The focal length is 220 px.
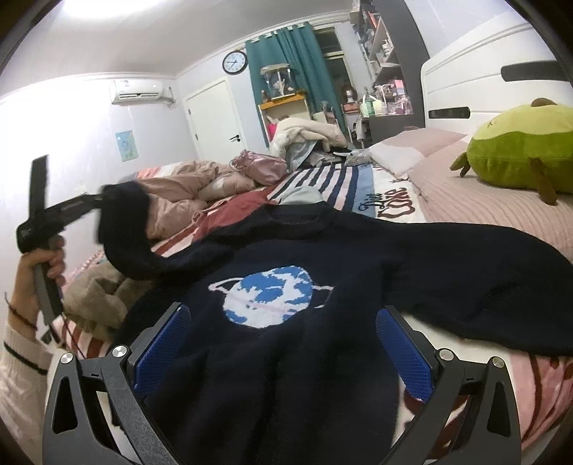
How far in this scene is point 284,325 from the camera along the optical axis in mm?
237

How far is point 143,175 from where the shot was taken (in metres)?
1.12

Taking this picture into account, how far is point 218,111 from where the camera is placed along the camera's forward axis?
292.7 cm

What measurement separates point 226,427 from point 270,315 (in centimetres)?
16.9

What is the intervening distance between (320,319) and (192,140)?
3.90 meters

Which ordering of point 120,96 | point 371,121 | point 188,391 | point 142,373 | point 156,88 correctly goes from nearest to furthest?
point 142,373
point 188,391
point 371,121
point 120,96
point 156,88

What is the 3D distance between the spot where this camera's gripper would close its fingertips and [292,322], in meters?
0.12

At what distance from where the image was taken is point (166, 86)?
2.56 m

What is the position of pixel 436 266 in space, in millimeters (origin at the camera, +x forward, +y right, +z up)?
(245, 208, -32)

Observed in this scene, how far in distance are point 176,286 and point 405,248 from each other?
0.42 m

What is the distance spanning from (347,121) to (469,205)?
9.222ft

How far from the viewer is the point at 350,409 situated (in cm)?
15.5

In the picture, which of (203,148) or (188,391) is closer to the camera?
(188,391)

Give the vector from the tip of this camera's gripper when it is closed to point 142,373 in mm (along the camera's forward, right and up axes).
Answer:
(-67, -56, -15)

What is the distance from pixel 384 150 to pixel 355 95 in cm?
210.0

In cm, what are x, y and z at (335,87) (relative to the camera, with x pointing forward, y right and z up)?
(233.4, 69.4, 206.9)

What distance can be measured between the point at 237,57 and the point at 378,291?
11.965 ft

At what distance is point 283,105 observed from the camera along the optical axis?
2.52 metres

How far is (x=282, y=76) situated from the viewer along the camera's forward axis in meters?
2.28

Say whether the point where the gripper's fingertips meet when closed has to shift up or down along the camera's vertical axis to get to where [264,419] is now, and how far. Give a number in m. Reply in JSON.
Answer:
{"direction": "down", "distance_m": 0.127}

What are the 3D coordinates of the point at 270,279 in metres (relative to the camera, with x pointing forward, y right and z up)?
(0.372, -0.021, -0.063)

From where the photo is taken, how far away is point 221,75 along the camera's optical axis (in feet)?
8.50

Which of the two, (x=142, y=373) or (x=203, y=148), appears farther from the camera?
(x=203, y=148)

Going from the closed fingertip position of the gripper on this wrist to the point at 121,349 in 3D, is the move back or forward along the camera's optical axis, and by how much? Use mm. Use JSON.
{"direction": "back", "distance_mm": 64}

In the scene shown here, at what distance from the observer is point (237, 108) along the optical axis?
283.8 centimetres

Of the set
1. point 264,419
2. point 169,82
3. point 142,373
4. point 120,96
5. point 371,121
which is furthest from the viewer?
point 169,82

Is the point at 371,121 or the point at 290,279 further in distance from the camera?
the point at 371,121
